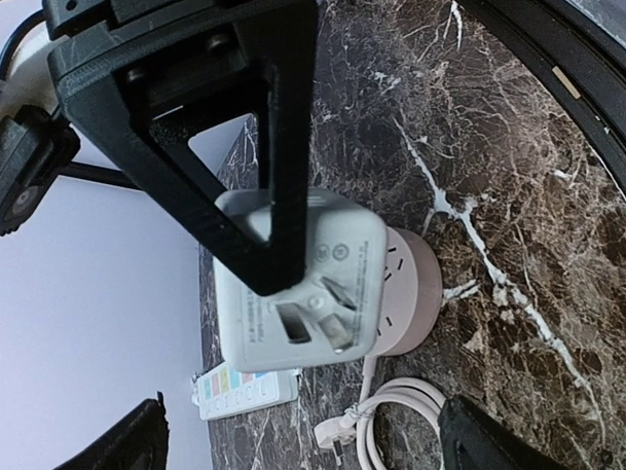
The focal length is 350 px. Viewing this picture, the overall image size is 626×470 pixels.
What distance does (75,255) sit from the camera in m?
0.65

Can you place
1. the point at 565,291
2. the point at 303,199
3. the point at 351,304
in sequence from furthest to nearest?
1. the point at 565,291
2. the point at 351,304
3. the point at 303,199

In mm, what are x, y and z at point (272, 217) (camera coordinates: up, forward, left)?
(5, 94, 11)

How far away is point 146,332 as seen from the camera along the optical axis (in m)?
0.66

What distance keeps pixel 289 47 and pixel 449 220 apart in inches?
7.84

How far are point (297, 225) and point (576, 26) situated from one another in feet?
0.76

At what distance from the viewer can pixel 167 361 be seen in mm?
649

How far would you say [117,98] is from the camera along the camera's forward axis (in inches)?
2.50

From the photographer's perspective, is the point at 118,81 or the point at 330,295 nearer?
the point at 118,81

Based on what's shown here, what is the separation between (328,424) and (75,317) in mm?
588

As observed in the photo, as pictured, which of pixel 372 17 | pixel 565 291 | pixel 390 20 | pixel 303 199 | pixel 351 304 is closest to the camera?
pixel 303 199

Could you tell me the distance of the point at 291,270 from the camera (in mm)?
100

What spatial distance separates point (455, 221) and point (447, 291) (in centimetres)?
4.9

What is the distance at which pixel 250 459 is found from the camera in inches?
16.94

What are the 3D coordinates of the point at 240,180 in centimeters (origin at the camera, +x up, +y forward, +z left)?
(9.8, 62.3, 13.1)

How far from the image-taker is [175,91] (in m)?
0.07

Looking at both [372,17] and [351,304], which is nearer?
[351,304]

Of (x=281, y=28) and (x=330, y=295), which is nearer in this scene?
(x=281, y=28)

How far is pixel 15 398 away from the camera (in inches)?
17.17

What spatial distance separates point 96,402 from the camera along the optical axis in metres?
0.53

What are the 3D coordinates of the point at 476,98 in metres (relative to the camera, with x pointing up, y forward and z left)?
(0.101, 0.230, -0.122)

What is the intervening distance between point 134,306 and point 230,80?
2.355 feet

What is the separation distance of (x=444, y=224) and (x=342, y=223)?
0.527 feet
